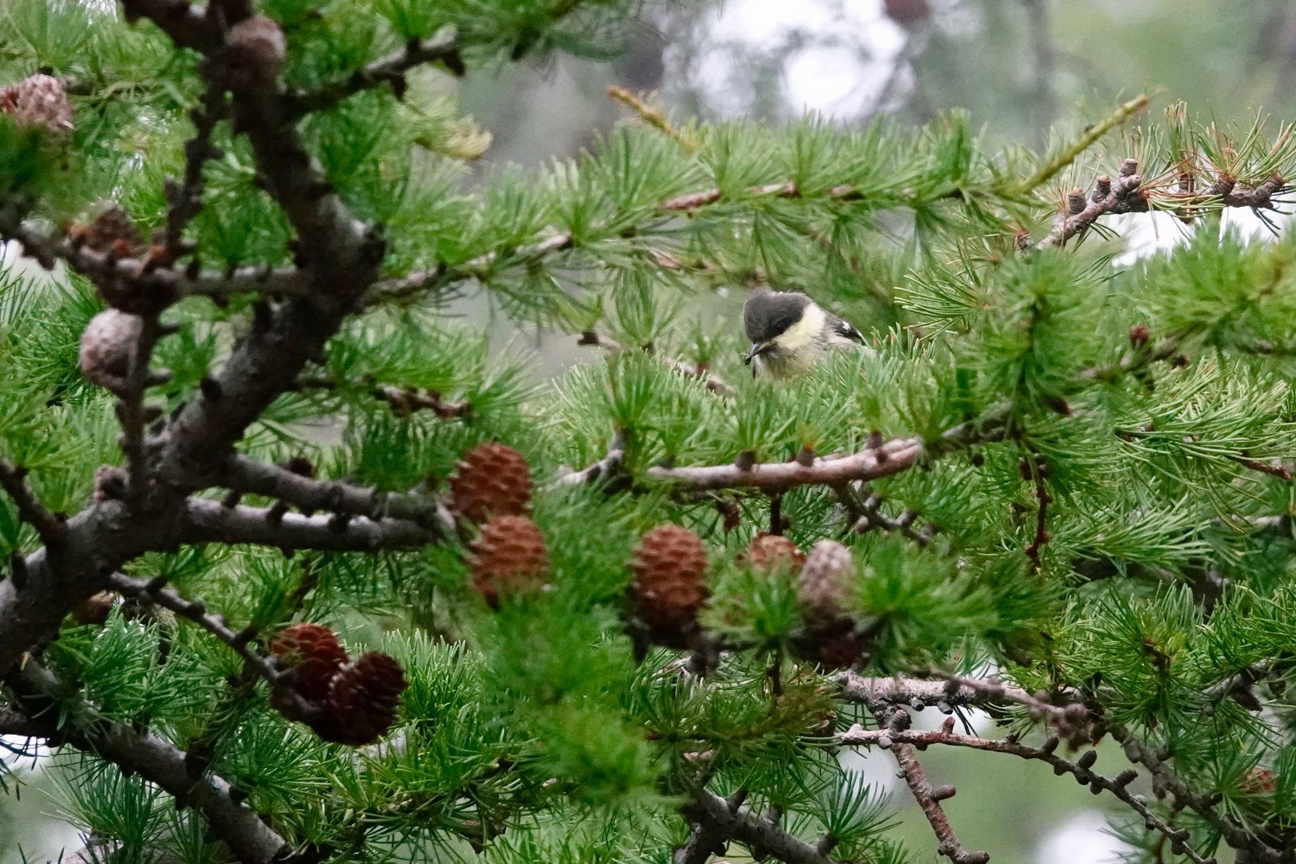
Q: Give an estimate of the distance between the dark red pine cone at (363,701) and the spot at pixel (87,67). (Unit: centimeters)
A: approximately 19.7 cm
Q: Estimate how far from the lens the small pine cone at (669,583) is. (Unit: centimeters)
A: approximately 48.0 cm
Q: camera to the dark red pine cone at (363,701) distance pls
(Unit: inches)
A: approximately 21.1 in
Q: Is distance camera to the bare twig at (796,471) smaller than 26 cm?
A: no
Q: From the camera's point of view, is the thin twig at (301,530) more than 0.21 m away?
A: yes
